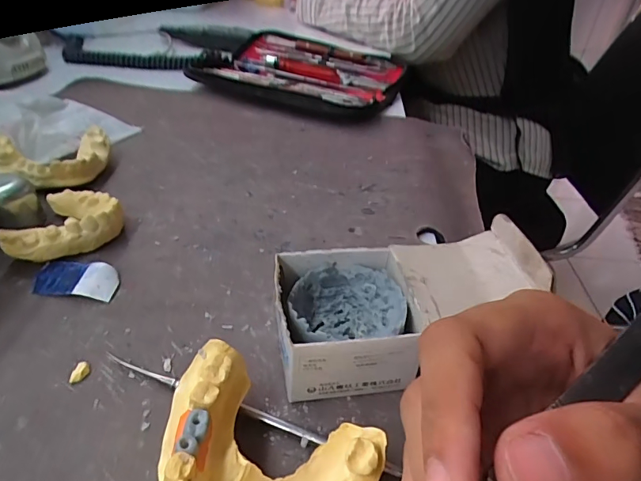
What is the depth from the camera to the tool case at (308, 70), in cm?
49.2
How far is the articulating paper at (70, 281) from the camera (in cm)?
22.2
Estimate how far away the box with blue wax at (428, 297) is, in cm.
19.2
